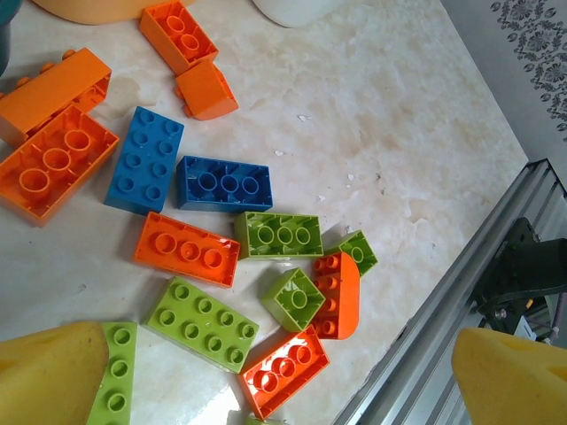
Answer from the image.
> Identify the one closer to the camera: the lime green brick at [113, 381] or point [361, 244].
The lime green brick at [113, 381]
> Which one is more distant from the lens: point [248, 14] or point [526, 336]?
Point [526, 336]
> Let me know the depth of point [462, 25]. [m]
0.628 m
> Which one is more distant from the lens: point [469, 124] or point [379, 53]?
Point [469, 124]
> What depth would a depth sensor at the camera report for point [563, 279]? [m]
0.380 m
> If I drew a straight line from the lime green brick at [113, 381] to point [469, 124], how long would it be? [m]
0.539 m
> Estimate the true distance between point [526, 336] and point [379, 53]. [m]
0.398 m
